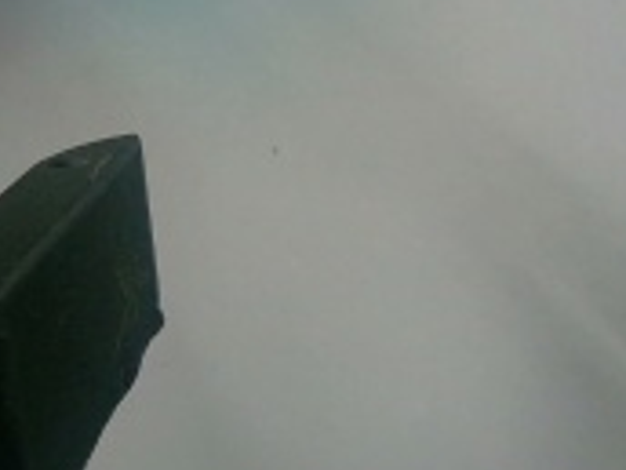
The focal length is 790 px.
1. Q: distance between point x=347, y=347 and point x=536, y=81, in millimeters? Return JSON.
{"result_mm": 79}
2. How far is point x=347, y=347 from me, looking through this camera, in millimeters? Return JSON.
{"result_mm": 180}
3. From point x=576, y=129, how far is point x=285, y=329, in millimeters? Return JSON.
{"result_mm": 83}
4. For the log: distance between point x=540, y=439 and point x=569, y=260, in millimeters? Return JSON.
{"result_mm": 38}
5. Who's farther from the camera here, point x=212, y=271 or point x=540, y=439? Return JSON.
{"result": "point x=212, y=271"}
6. From the camera, how far is point x=576, y=129, in millimeters? Return JSON.
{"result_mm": 180}
7. the depth at point x=285, y=329, in millimeters? Return JSON.
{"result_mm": 189}
